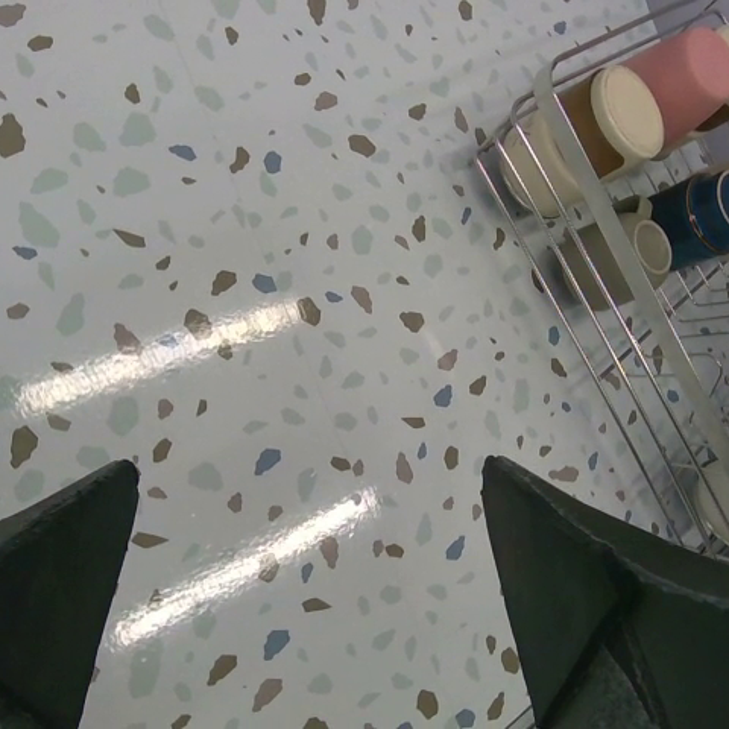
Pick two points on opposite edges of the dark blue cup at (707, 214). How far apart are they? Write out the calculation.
True span ≈ 6.2 cm
Endpoints: (693, 176), (723, 254)
Span in pixels = √((723 - 693)² + (254 - 176)²) = 84 px
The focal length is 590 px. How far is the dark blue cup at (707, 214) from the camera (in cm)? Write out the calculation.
Distance = focal length · true span / span in pixels = 590 · 6.2 / 84 = 43.5 cm
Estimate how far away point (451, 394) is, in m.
0.416
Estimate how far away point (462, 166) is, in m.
0.452
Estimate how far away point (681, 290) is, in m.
0.551
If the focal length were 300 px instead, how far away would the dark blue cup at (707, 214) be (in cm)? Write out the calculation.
Distance = focal length · true span / span in pixels = 300 · 6.2 / 84 = 22.1 cm
